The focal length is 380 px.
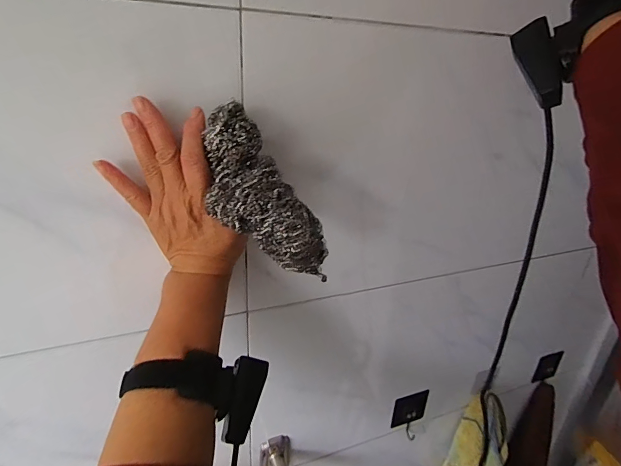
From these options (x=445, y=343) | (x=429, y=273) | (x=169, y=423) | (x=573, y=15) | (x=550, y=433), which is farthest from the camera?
(x=550, y=433)

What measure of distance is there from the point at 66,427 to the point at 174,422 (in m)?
0.249

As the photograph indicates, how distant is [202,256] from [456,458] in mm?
665

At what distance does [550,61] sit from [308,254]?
0.257 meters

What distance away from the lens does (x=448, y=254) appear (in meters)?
0.514

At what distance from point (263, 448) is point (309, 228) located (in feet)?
1.277

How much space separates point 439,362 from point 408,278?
199 mm

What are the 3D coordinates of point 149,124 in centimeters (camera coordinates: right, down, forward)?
(-12.8, -8.6, 30.2)

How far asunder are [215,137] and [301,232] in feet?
0.335

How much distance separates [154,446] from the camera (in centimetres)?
25.7

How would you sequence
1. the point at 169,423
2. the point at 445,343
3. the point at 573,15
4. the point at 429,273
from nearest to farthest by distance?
1. the point at 169,423
2. the point at 573,15
3. the point at 429,273
4. the point at 445,343

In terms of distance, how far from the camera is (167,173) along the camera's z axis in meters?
0.315

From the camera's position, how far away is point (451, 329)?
0.600 metres

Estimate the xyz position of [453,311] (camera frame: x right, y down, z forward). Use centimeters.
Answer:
(22.0, 12.2, 58.7)

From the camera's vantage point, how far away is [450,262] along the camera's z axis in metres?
0.517

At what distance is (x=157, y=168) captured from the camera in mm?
316

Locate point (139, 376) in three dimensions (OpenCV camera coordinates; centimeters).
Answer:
(-14.6, 12.2, 32.3)

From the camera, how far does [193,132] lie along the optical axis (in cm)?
29.7

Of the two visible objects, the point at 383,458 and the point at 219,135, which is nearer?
the point at 219,135

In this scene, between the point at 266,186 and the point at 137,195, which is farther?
the point at 137,195

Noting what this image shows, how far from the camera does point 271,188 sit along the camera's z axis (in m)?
0.292

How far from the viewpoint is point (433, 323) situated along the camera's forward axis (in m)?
0.610

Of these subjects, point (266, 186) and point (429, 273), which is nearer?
point (266, 186)
